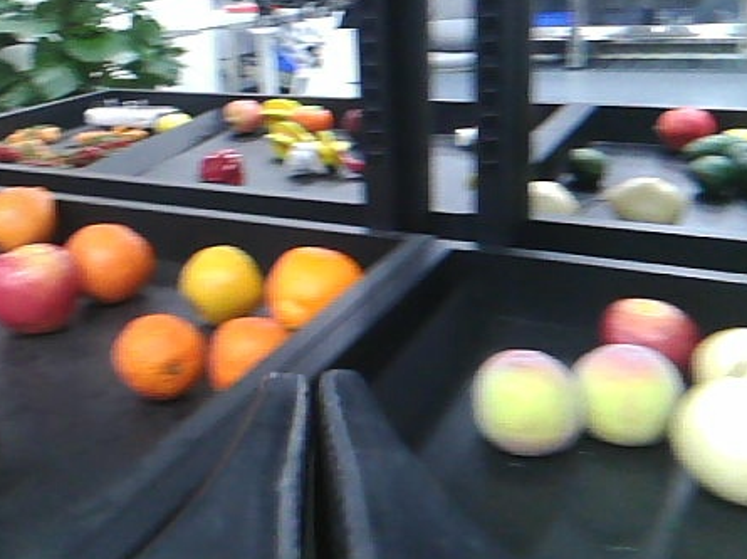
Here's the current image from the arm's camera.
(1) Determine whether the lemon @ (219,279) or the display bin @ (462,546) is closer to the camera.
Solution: The display bin is nearer the lens.
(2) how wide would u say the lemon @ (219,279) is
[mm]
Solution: Approximately 86 millimeters.
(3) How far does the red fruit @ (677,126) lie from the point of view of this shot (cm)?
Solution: Roughly 142.0 centimeters.
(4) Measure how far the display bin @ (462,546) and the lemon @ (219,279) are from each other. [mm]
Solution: About 777 millimeters.
